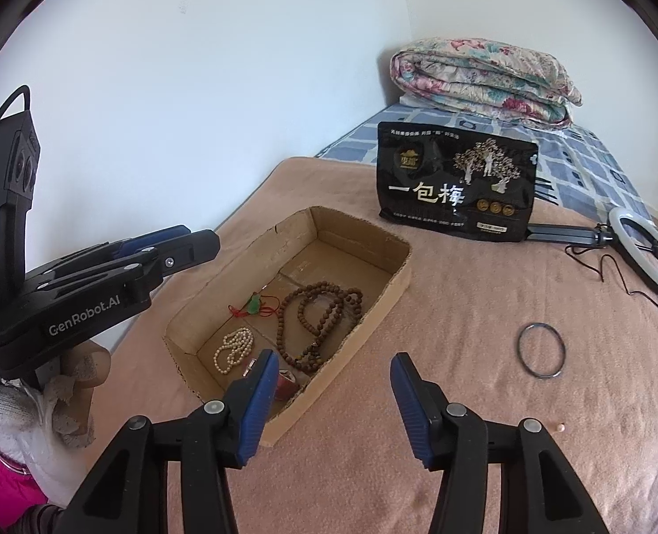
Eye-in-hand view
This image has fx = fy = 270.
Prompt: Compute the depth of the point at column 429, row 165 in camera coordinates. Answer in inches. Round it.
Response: 14 in.

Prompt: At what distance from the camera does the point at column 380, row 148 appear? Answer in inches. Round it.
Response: 14 in.

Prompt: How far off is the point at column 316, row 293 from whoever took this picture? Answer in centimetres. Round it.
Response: 33 cm.

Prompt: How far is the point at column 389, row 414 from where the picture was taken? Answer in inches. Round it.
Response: 9 in.

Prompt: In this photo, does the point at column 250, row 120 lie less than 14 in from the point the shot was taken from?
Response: No.

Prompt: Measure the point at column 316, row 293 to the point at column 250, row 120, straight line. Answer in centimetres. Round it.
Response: 41 cm.

